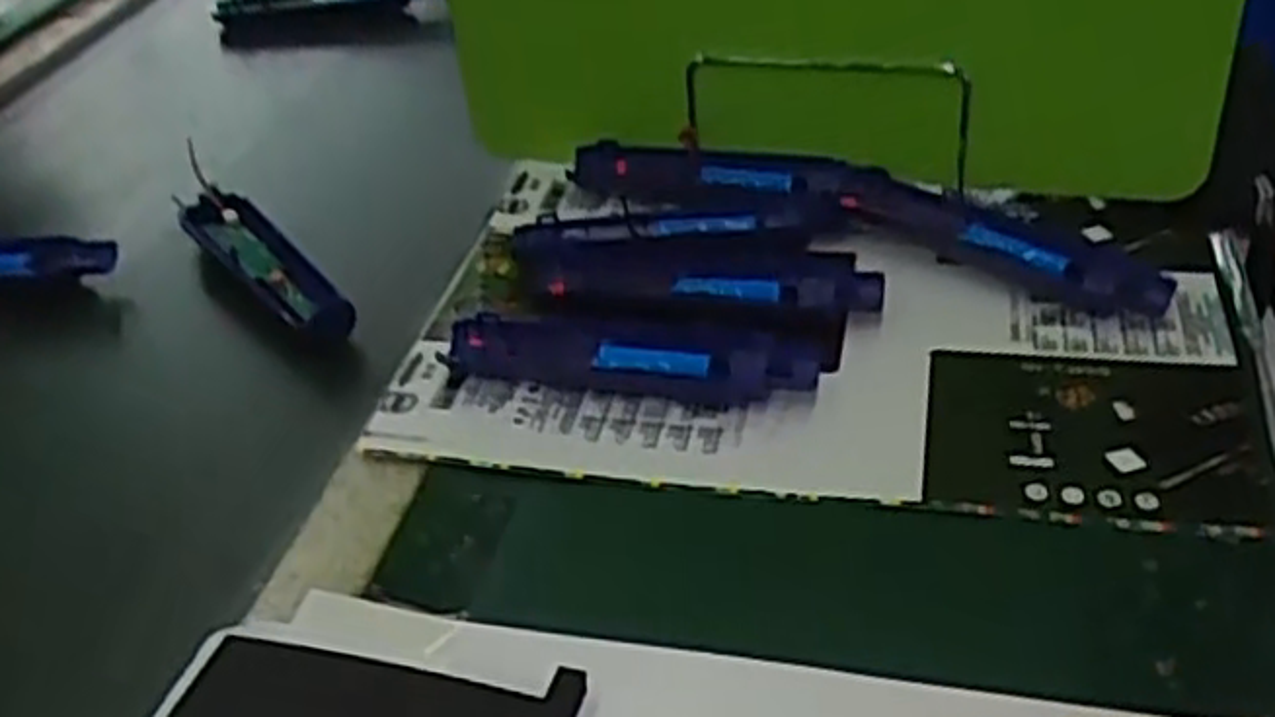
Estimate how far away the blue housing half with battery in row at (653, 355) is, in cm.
57.3
